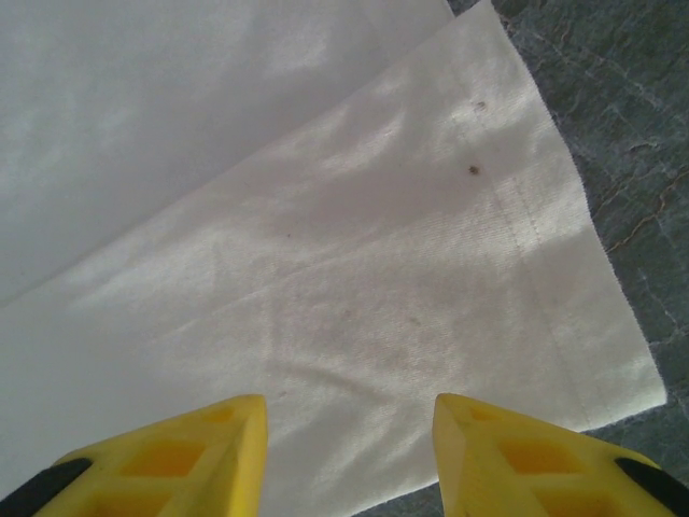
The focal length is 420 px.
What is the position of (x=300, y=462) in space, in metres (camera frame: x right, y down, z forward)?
(-0.016, 0.070, 0.140)

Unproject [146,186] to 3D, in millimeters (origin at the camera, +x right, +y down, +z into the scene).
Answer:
(-63, -21, 131)

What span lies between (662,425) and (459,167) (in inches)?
3.95

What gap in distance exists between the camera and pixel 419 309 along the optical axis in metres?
0.128

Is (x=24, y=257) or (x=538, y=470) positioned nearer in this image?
(x=538, y=470)

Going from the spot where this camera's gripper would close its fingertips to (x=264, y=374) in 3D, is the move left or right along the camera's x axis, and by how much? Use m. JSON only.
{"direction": "left", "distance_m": 0.028}

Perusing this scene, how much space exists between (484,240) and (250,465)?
3.35 inches

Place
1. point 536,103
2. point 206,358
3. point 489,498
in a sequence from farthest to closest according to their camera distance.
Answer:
point 206,358 → point 536,103 → point 489,498

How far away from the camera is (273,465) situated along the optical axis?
142mm

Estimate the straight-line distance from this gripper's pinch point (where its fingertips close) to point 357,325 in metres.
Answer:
0.040

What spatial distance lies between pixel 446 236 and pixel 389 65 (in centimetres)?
5.1

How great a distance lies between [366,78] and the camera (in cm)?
11.9

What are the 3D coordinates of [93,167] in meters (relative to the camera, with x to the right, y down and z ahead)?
(-0.081, -0.028, 0.132)

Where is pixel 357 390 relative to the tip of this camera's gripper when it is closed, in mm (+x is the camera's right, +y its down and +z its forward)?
(3, 8, 41)

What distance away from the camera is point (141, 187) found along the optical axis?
131 millimetres

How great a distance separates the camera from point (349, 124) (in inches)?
4.79

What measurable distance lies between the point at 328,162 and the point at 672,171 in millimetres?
96

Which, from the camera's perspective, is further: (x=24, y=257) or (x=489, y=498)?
(x=24, y=257)

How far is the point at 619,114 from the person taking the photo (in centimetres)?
11.4

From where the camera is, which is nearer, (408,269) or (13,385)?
(408,269)

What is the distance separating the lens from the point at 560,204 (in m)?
0.119

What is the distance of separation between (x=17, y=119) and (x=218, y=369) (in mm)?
102

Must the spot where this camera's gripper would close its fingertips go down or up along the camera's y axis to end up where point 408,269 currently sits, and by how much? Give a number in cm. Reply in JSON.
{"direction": "up", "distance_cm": 3.1}

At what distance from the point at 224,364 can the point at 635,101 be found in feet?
0.473

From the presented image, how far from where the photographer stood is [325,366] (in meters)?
0.134

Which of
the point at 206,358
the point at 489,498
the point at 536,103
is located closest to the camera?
the point at 489,498

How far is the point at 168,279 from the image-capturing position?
13.6 centimetres
